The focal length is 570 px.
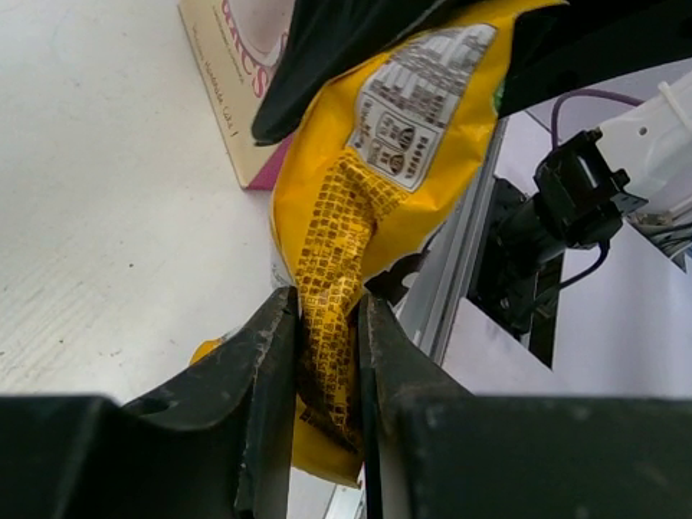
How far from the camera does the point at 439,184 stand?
0.438ft

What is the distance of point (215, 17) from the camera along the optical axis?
452 mm

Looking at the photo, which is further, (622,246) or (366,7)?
(622,246)

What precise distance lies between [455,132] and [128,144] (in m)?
0.330

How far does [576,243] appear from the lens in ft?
1.670

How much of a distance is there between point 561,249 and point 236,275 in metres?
0.319

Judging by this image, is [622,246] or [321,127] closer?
[321,127]

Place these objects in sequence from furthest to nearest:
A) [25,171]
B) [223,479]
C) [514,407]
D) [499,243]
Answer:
[499,243], [25,171], [223,479], [514,407]

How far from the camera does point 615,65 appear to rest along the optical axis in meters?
0.155

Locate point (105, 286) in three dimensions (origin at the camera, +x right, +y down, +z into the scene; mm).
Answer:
(-144, 16, 340)

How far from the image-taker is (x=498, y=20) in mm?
130

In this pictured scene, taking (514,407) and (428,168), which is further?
(428,168)

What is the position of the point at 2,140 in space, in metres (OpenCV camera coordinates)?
(-0.216, -0.075, 0.351)

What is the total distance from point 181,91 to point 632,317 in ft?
1.848

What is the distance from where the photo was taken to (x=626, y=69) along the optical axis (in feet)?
0.512

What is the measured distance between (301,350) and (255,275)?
0.278 m

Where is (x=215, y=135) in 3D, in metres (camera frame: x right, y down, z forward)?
(-0.105, -0.100, 0.452)

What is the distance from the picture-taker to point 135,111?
0.420 meters

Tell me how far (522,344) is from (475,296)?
67 mm

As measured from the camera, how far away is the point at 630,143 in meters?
0.457

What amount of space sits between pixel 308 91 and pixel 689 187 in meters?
0.797

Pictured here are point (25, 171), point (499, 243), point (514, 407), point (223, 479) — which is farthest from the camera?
point (499, 243)

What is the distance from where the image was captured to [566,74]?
15.8 centimetres
